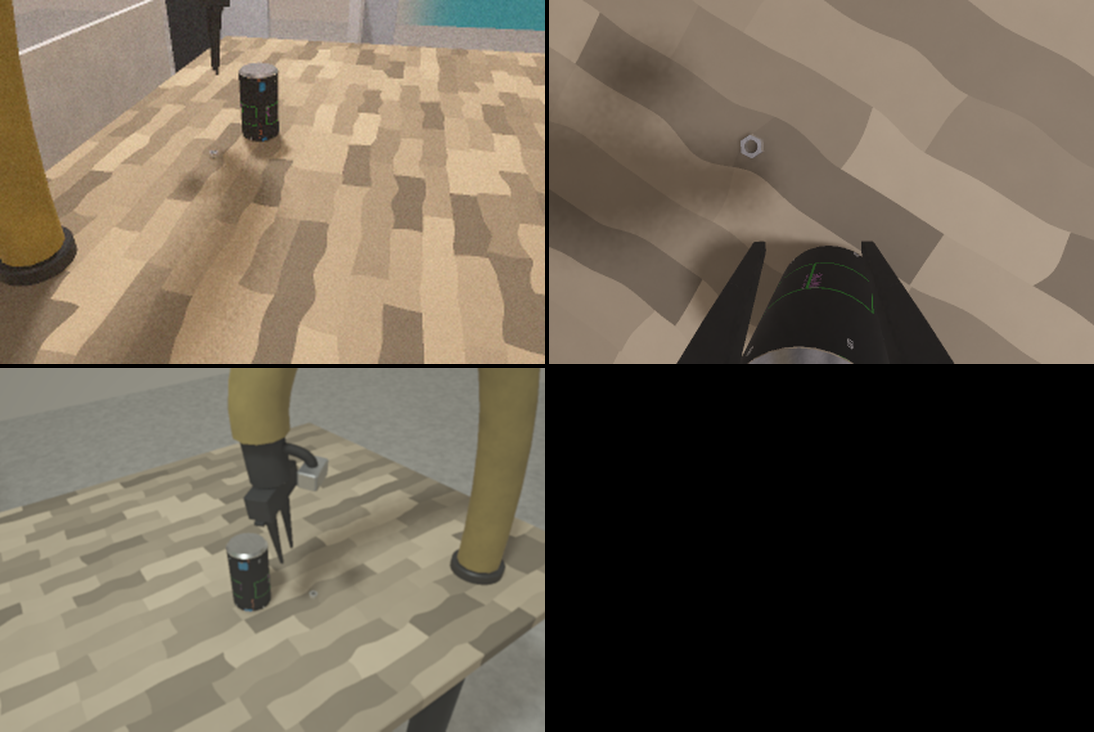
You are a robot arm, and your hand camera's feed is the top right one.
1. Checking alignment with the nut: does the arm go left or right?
Left
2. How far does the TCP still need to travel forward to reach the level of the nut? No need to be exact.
~5 inches
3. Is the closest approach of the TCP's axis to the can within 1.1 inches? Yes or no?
No
